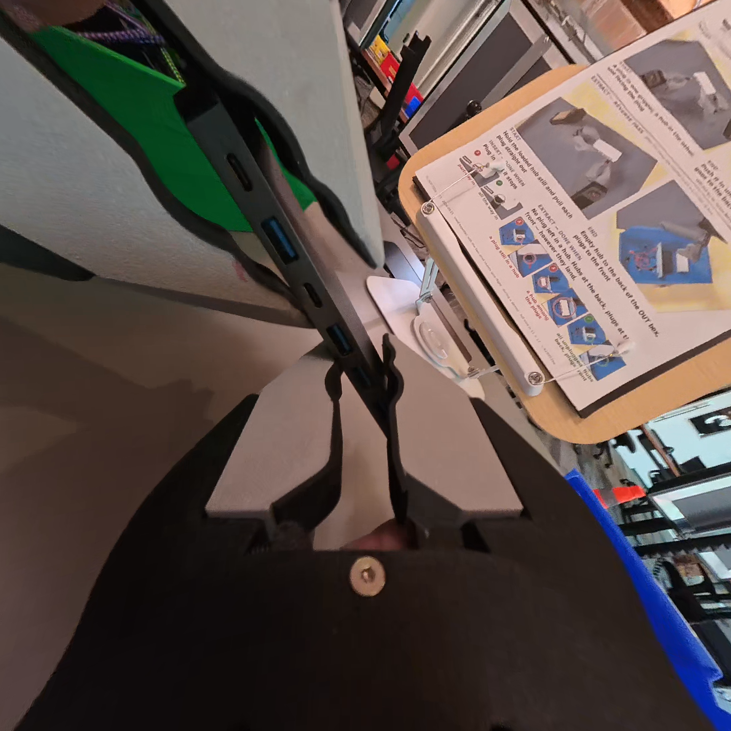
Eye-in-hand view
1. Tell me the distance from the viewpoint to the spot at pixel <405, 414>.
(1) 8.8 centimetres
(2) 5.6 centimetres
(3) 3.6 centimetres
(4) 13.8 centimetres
1
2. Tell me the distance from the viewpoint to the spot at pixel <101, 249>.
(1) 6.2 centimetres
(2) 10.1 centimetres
1
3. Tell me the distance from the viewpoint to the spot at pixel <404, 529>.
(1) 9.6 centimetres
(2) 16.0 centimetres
1
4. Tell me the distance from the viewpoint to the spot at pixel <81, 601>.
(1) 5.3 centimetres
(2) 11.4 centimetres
2
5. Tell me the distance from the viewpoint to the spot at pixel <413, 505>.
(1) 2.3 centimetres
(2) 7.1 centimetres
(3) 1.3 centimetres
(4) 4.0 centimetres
2
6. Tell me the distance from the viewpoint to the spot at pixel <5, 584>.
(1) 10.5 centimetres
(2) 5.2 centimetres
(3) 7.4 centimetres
1
